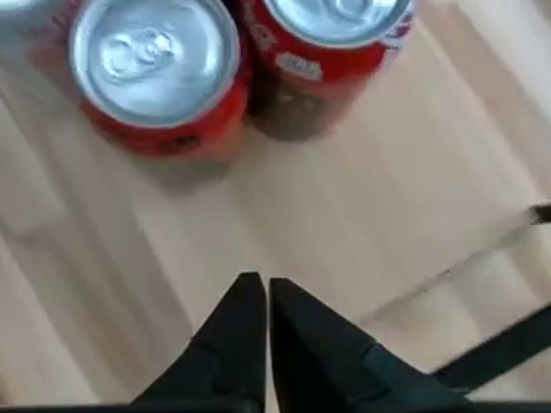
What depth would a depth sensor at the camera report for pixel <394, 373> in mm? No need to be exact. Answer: about 67 mm
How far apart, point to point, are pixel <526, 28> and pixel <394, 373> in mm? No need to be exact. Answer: about 361 mm
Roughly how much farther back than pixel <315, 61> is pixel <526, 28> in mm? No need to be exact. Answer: about 183 mm
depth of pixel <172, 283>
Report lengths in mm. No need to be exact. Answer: about 278 mm
